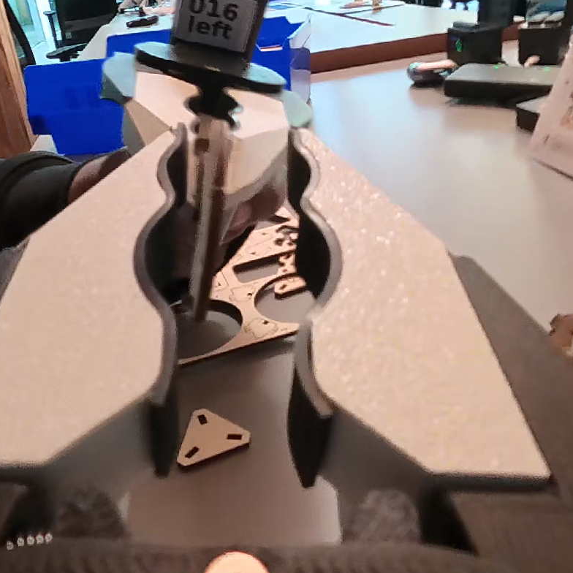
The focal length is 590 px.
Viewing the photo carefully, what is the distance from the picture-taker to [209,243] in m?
0.15

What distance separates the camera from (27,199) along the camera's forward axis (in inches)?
12.85

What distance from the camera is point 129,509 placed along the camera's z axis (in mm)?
223

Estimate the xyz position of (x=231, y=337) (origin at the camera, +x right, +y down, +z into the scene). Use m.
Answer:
(-0.030, 0.022, 0.304)

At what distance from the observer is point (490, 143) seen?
0.51 meters

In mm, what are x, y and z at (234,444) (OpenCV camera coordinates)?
(-22, 57, 240)

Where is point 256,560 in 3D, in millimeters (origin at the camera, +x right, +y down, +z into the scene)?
(-3, 23, 57)

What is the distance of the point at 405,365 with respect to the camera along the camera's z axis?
0.08m

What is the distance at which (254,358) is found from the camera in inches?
11.44

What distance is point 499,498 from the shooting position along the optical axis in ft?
0.22

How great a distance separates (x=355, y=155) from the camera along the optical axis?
52.5 cm

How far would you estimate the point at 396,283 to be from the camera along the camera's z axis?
9.0 centimetres
